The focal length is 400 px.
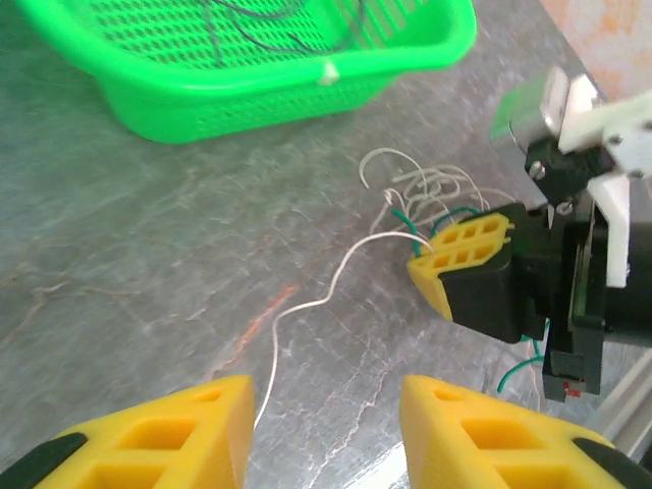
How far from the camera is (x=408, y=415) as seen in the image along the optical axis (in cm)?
8.6

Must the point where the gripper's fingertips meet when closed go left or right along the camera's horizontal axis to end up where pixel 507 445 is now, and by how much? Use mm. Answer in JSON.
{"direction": "right", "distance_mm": 32}

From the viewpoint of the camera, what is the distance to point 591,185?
0.142 meters

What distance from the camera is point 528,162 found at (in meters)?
0.147

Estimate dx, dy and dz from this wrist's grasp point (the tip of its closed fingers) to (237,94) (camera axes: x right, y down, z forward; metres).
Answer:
(-0.037, -0.100, 0.078)

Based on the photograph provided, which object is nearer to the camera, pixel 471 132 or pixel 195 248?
pixel 195 248

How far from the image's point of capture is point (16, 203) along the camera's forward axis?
0.206m

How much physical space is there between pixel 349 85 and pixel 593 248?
0.165 meters

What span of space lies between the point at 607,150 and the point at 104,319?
9.04 inches

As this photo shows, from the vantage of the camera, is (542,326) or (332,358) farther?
(332,358)

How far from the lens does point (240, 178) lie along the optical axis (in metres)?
0.264

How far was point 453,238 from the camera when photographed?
0.233 meters

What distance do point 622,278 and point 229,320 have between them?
189mm

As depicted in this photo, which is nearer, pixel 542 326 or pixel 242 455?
pixel 242 455

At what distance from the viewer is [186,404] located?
7.5cm

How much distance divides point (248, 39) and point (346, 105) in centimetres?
9.1

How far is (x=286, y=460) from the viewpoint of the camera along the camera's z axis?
21.4 centimetres

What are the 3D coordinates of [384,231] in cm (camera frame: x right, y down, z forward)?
(4.7, -1.0, 29.7)

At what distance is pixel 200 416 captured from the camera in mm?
71

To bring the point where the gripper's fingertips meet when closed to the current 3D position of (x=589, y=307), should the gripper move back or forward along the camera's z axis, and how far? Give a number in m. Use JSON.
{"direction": "forward", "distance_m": 0.059}

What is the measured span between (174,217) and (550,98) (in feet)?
0.648

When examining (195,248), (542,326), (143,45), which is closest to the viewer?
(542,326)

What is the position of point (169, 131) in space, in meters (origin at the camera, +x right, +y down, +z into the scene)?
(-0.086, -0.065, 0.227)

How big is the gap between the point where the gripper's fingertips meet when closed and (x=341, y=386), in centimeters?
15.7

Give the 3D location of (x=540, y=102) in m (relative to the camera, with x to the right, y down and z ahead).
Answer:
(0.079, -0.052, 0.143)

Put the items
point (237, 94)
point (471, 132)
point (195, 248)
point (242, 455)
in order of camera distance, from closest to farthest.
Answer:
1. point (242, 455)
2. point (237, 94)
3. point (195, 248)
4. point (471, 132)

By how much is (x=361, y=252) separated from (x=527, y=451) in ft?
0.732
